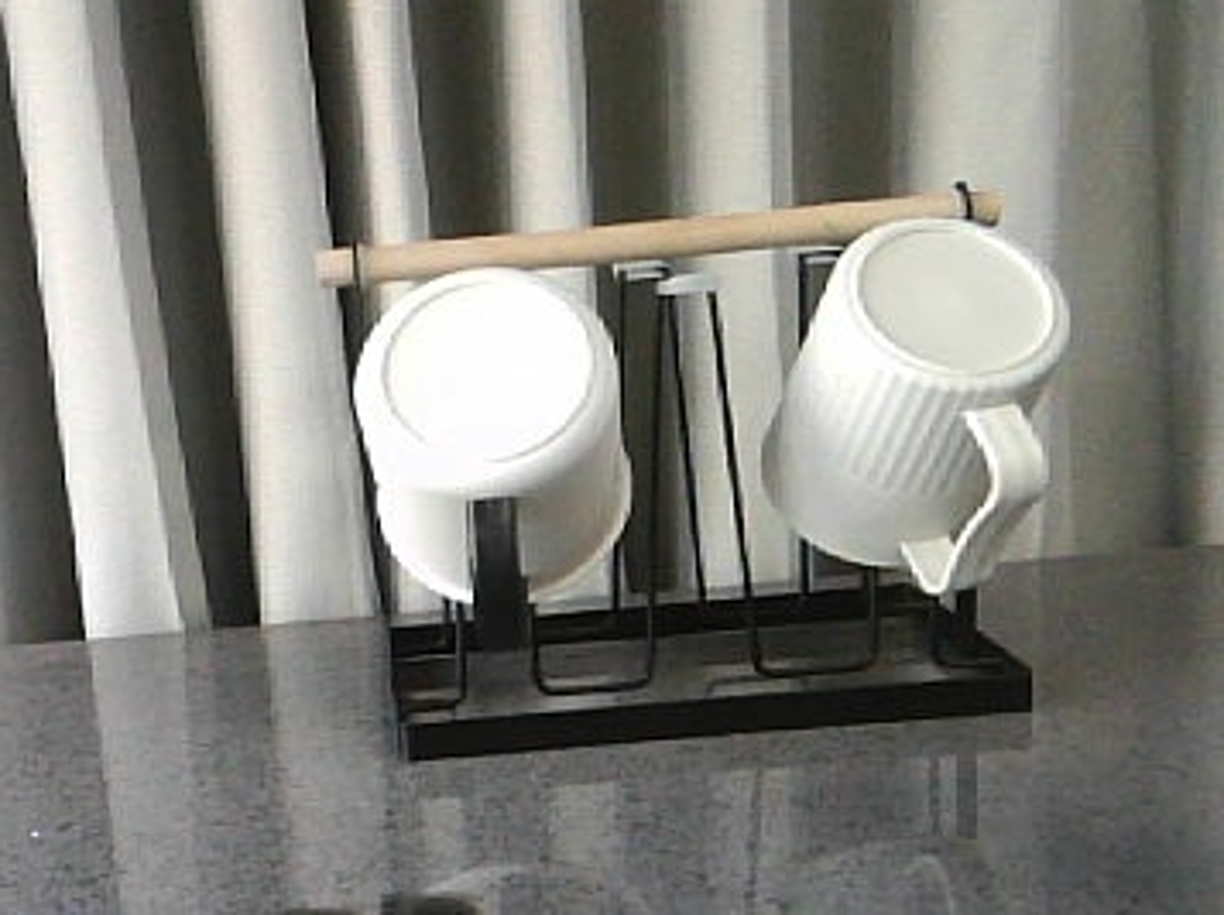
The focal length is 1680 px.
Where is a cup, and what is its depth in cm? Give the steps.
Location: (900, 457)
Endpoints: (863, 563), (997, 233)
Apparent span = sqrt((997 - 863)**2 + (563 - 233)**2) = 356 px
Physical span ~ 11.9 cm
Depth = focal length * physical span / apparent span = 1680 * 11.9 / 356 = 56.2 cm
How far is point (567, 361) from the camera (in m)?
0.54
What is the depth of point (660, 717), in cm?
59.9
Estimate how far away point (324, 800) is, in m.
0.56
